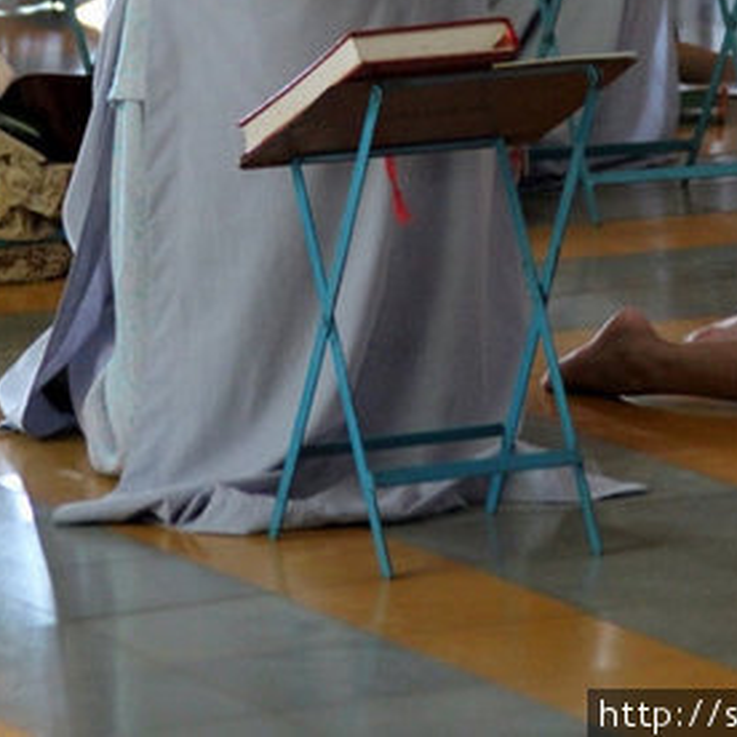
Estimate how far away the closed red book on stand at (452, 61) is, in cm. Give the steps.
Edge pixels: (264, 103), (625, 71)
Physical size: about 34.5 cm
Size in the image = sqrt((625 - 264)^2 + (103 - 71)^2) = 362 px
Focal length: about 5110 px
Depth = focal length * physical size / size in the image = 5110 * 34.5 / 362 = 487.0 cm
